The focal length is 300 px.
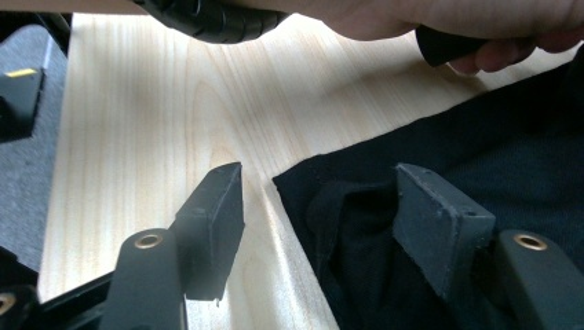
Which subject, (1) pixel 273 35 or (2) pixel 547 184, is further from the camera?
(1) pixel 273 35

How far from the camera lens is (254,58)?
16.0cm

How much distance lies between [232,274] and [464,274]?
0.070 m

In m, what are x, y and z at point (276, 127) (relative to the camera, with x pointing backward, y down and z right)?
(-0.135, -0.017, -0.007)

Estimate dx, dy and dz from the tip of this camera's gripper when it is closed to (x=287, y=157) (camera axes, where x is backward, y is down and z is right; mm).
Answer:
(-14, -10, -11)

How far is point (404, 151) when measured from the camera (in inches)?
4.43

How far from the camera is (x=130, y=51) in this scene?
164 millimetres

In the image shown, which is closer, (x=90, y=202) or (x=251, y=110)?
(x=90, y=202)

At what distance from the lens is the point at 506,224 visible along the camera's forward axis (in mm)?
89

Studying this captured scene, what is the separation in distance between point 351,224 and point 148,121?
10.3 centimetres

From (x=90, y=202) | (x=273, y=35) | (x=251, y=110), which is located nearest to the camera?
(x=90, y=202)

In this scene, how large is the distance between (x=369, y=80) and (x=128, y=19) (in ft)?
0.484

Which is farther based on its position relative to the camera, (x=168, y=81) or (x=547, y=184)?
(x=168, y=81)

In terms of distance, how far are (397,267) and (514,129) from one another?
7.4 centimetres

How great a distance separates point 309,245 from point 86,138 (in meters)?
0.109

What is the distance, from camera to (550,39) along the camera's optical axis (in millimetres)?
110

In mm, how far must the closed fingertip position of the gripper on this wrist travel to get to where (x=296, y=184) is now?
9

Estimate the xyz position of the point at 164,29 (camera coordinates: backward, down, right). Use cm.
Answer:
(-17.4, -7.9, -7.4)

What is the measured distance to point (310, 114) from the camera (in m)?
0.139

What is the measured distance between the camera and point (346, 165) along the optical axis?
0.122 metres

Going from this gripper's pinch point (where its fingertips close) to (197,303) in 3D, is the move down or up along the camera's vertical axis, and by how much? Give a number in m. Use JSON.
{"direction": "down", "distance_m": 0.039}

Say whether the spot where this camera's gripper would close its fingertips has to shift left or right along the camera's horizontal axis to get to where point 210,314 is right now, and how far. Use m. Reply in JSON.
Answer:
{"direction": "left", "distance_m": 0.035}

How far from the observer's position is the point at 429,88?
0.482ft

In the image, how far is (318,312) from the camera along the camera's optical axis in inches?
3.74

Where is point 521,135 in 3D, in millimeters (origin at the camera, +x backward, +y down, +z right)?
(-108, -11, 83)

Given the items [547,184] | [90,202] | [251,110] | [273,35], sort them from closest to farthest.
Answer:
[547,184] → [90,202] → [251,110] → [273,35]
